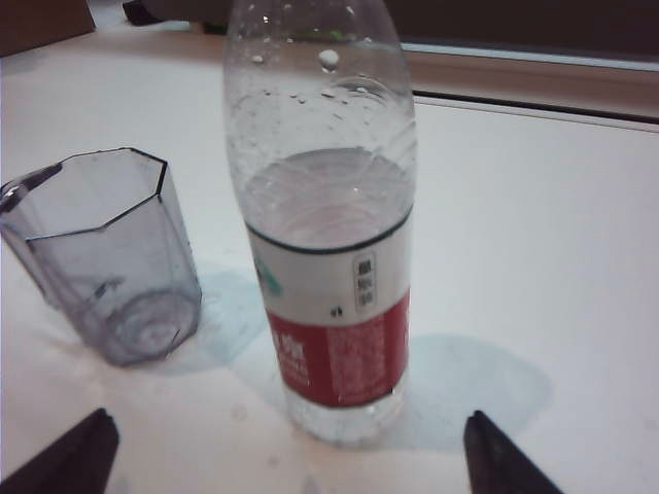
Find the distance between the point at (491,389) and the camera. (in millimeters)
248 millimeters.
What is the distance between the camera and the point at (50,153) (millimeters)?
499 millimeters.
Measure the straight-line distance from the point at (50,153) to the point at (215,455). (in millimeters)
413 millimeters.
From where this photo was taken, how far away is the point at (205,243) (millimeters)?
362 millimeters.
